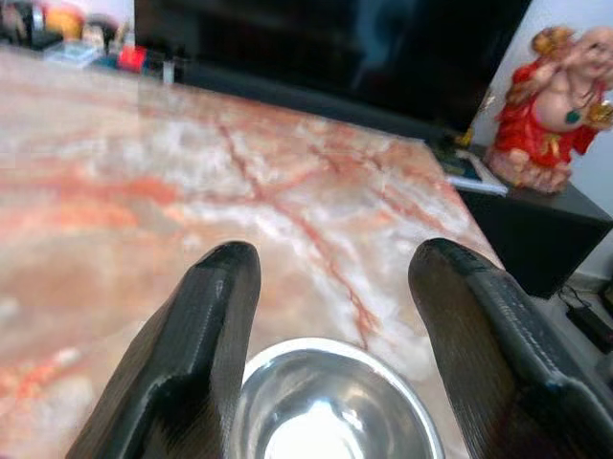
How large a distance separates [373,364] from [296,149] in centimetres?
42.3

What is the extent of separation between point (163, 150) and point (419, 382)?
41.4cm

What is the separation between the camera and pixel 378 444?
0.756 ft

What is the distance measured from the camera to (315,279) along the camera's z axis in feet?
1.213

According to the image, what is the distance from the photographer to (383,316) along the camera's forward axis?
349mm

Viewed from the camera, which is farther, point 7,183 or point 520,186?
point 520,186

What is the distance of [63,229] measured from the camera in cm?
34.8

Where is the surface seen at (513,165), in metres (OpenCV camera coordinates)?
(0.642, -0.188, 1.197)

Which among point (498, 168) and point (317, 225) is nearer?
point (317, 225)

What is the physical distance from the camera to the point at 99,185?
1.361ft

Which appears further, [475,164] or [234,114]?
[475,164]

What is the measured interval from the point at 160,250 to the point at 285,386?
179 mm

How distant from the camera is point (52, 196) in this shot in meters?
0.384

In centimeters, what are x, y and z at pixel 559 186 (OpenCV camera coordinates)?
(81.4, -12.7, 123.7)

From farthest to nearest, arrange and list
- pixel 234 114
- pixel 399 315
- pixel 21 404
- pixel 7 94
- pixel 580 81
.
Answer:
pixel 580 81
pixel 234 114
pixel 7 94
pixel 399 315
pixel 21 404

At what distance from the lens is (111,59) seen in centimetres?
109.0

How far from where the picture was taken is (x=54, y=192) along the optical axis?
389 mm

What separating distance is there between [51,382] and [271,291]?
170 mm

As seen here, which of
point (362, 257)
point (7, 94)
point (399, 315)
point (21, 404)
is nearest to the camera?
point (21, 404)

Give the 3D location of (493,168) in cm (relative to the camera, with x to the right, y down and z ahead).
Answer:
(59.8, -18.5, 123.9)

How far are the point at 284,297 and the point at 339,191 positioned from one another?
0.229m

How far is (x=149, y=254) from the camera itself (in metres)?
0.346

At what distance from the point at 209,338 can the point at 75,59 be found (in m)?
1.220
